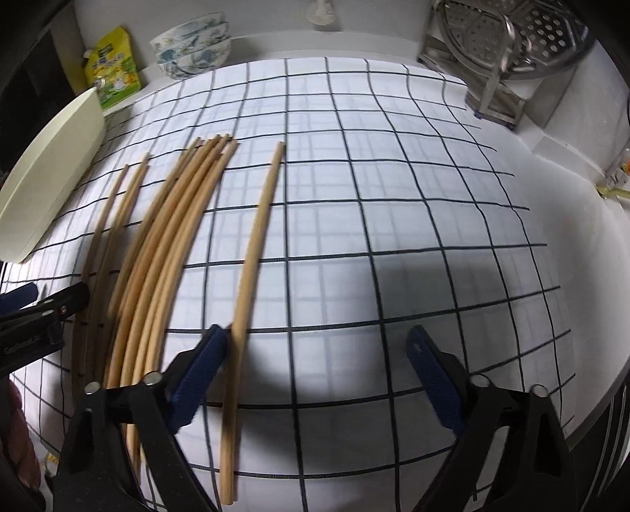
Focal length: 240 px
> Depth estimate for the spot at pixel 184,303, please. Answer in inches. Leave out the unit.
5
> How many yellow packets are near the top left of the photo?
There is one yellow packet near the top left.
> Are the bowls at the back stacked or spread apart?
Stacked together
> What's the depth of the white checked cloth at 394,177 in this frame in inches? Leave out the unit.
6
> Guess how far the spot at pixel 347,83 is from the lens. Answer in inches. Leave out the unit.
8
> distance from the white checked cloth at 394,177 to the outermost single chopstick at 252,244 in inches? Leave out the unit.
4
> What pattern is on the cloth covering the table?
Dark grid lines on white
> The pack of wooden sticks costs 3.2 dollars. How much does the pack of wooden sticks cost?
The pack of wooden sticks costs 3.2 dollars.
